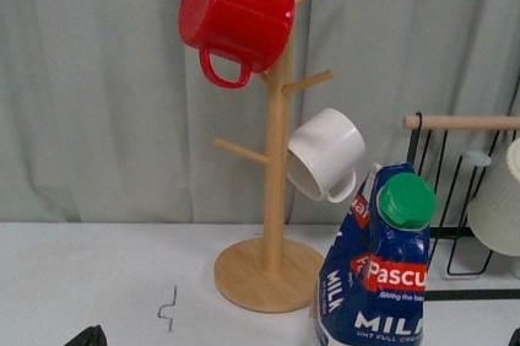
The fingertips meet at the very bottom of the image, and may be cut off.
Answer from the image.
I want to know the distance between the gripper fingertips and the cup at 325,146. 0.382 meters
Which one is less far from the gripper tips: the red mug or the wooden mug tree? the red mug
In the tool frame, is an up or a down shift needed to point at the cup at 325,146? down
